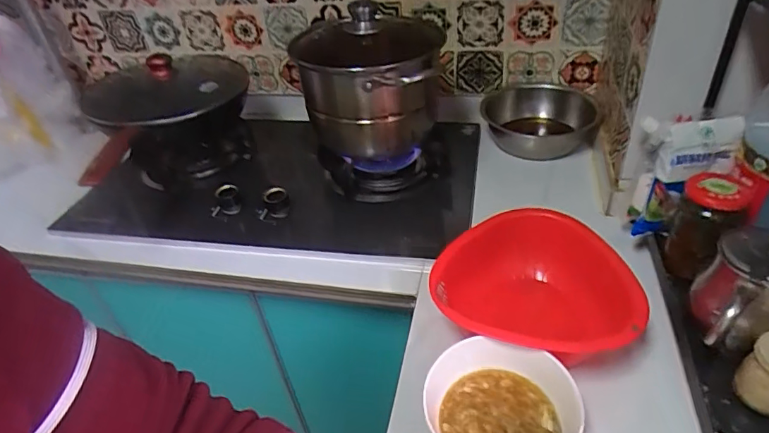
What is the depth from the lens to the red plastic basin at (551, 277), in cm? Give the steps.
Edge pixels: (443, 250), (649, 321)
Actual span across the view ≈ 28.1 cm
Span in the image = √((649 - 443)² + (321 - 250)²) = 218 px
Focal length ≈ 490 px
Distance = focal length × actual span / span in the image = 490 × 28.1 / 218 = 63.2 cm
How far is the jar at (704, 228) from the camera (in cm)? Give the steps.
Edge pixels: (728, 174), (682, 279)
Actual span across the view ≈ 14.3 cm
Span in the image = √((728 - 682)² + (279 - 174)²) = 115 px
Distance = focal length × actual span / span in the image = 490 × 14.3 / 115 = 60.9 cm
